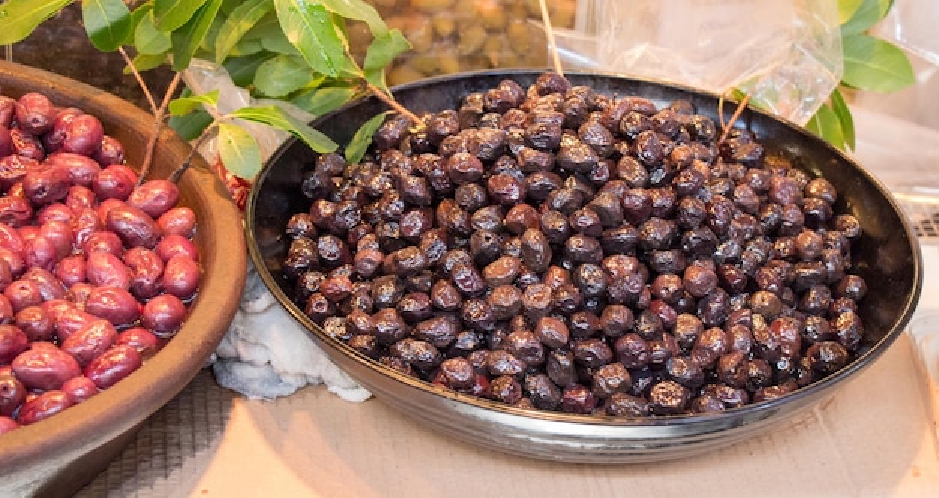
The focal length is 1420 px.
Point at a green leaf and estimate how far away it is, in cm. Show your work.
Location: (287, 126)
Edge pixels: (240, 108), (338, 147)
Apparent span = √((338 - 240)² + (147 - 108)²) = 105 px
Real span ≈ 5.8 cm
Distance = focal length · real span / apparent span = 1420 · 5.8 / 105 = 78.4 cm
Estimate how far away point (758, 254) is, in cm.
78.6
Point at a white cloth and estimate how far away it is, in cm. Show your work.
Location: (275, 351)
Edge pixels: (231, 324), (360, 401)
Apparent span = √((360 - 231)² + (401 - 324)²) = 150 px
Real span ≈ 8.6 cm
Distance = focal length · real span / apparent span = 1420 · 8.6 / 150 = 81.4 cm
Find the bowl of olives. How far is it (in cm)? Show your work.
Location: (588, 261)
Edge pixels: (246, 225), (918, 291)
Apparent span = √((918 - 246)² + (291 - 225)²) = 675 px
Real span ≈ 36.5 cm
Distance = focal length · real span / apparent span = 1420 · 36.5 / 675 = 76.8 cm
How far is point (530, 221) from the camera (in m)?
0.758
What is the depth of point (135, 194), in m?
0.788
